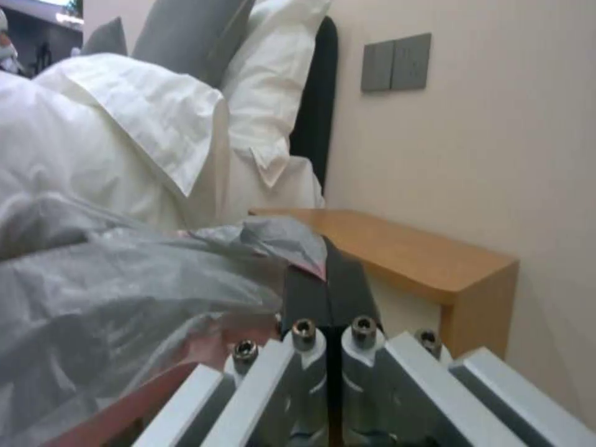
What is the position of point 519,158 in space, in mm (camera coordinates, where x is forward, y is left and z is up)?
(566, -417, 96)

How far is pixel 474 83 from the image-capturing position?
0.615m

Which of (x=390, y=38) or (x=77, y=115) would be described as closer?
(x=77, y=115)

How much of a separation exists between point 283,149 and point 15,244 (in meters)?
0.512

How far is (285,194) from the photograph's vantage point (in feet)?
2.478

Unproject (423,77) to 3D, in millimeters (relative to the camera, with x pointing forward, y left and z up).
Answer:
(686, -286, 254)

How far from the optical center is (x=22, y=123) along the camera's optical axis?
393mm

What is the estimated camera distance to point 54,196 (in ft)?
1.336

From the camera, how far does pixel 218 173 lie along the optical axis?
44.8 centimetres

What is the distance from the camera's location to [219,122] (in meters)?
0.412

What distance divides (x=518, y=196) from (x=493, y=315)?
7.94 inches

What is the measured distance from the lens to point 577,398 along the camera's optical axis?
0.519m

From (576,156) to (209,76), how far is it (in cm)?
74.7

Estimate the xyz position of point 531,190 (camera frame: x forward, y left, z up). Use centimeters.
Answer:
(55.3, -43.1, 4.9)

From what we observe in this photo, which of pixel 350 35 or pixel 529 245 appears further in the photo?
pixel 350 35

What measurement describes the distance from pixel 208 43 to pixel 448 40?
535mm

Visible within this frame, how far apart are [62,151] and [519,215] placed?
0.766m

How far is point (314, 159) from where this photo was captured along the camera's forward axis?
0.871 meters

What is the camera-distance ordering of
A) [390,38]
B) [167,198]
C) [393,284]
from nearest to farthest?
[393,284]
[167,198]
[390,38]

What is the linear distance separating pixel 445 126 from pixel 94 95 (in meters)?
0.664

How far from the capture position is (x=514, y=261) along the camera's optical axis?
545 mm

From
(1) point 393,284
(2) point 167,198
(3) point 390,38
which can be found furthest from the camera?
(3) point 390,38
